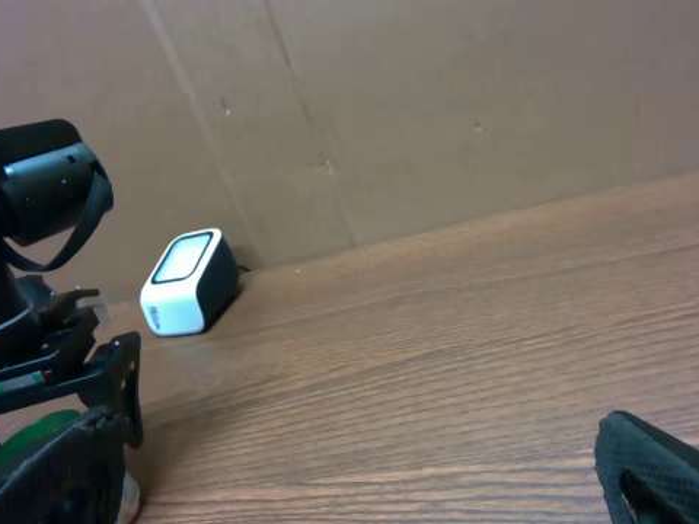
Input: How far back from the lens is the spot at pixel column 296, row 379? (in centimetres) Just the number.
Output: 43.9
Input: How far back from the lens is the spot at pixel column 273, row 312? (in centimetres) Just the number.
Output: 57.6
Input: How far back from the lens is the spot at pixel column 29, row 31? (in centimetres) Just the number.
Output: 61.0
